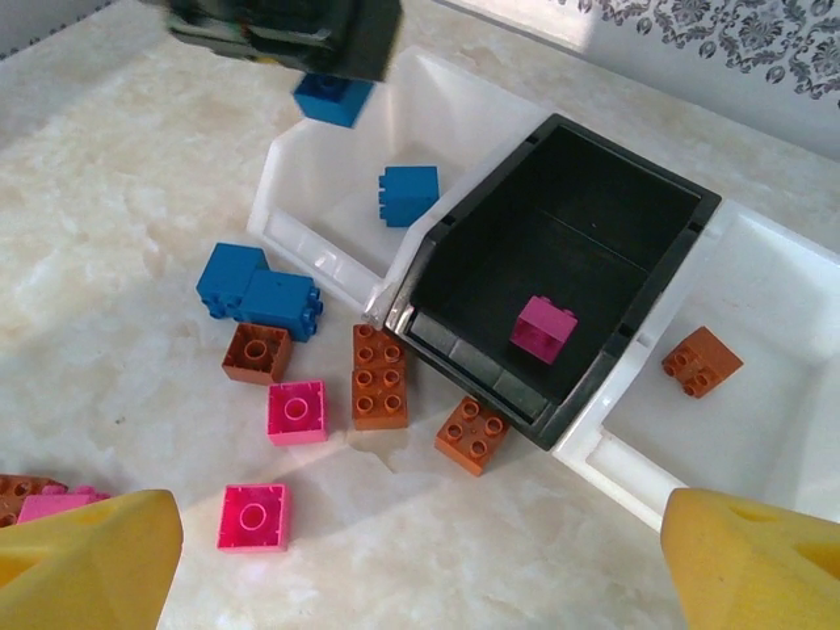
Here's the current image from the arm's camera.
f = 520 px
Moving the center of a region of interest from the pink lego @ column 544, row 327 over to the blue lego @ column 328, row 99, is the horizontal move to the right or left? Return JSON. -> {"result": "left"}
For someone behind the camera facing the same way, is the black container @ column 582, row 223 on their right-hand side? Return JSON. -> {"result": "yes"}
